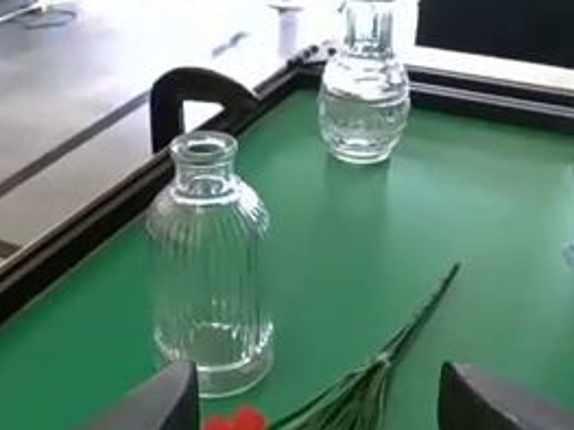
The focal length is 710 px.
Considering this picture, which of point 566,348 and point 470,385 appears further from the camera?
point 566,348

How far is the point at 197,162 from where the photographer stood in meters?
0.316

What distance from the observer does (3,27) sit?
12.247 feet

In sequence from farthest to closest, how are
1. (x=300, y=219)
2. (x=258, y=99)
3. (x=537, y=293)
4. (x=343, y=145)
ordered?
(x=258, y=99), (x=343, y=145), (x=300, y=219), (x=537, y=293)

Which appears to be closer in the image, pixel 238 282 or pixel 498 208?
pixel 238 282

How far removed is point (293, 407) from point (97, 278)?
0.167 m

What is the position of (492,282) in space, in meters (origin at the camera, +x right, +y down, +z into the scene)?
(0.129, 0.044, 0.453)

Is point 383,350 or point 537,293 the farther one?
point 537,293

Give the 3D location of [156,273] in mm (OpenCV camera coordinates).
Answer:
(-64, 29, 342)

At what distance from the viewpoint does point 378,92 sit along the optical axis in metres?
0.562

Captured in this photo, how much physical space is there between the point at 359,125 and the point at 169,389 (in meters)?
0.494

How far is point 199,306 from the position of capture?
337mm

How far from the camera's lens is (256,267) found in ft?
1.142

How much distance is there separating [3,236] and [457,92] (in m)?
1.647

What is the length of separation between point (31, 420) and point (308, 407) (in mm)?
139

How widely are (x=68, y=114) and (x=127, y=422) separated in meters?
2.859

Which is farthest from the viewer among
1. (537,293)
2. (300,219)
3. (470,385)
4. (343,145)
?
(343,145)

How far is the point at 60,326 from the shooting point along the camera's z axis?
405 mm

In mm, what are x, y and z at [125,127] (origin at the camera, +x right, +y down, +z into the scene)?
(-615, -325, 2683)

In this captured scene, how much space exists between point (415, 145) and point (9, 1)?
3817 mm

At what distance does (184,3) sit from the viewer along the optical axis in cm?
411.0

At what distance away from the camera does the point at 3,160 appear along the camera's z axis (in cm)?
243.1

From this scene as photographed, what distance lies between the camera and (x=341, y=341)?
15.68 inches
